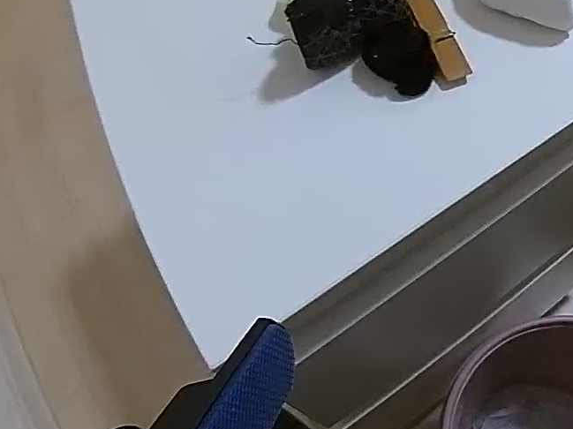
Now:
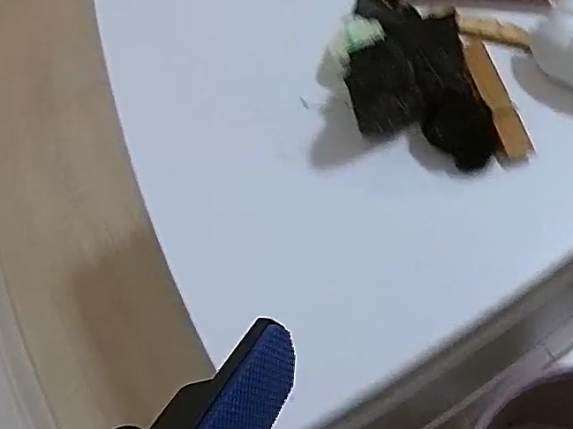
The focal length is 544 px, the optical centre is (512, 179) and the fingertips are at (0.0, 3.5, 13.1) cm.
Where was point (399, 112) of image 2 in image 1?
[341, 44]
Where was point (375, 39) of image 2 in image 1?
out of view
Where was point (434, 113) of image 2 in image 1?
[374, 42]
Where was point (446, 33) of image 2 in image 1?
out of view
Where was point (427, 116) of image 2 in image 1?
[367, 46]
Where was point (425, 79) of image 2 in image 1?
[364, 11]
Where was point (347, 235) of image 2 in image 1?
[292, 160]
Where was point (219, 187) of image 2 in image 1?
[177, 129]
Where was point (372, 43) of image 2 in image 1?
out of view
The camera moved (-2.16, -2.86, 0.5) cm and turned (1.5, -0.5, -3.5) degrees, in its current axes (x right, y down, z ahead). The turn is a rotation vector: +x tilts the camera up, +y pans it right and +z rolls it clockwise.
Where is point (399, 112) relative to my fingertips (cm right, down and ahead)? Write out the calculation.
Same point in image 1: (341, 44)
Lens distortion: too large to triangulate
Estimated depth ~ 21.3 cm
Right of the camera = (x - centre x) * depth / focal length = (399 - 512) * 21.3 / 544 = -4.4 cm
Down from the camera = (y - centre y) * depth / focal length = (112 - 179) * 21.3 / 544 = -2.6 cm
Offset = (right, down, depth) - fingertips = (-4.4, -2.6, 21.3) - (0.0, 3.5, 13.1) = (-4.4, -6.1, 8.2) cm
Would the fingertips close on that exact spot? no
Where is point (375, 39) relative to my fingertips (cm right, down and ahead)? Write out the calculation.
Same point in image 1: out of view, so can't triangulate
Estimated depth ~ 21.4 cm
Right of the camera ~ -5.7 cm
Down from the camera ~ -5.8 cm
Offset = (right, down, depth) - fingertips = (-5.7, -5.8, 21.4) - (0.0, 3.5, 13.1) = (-5.7, -9.3, 8.3) cm
Would the fingertips close on that exact spot? no
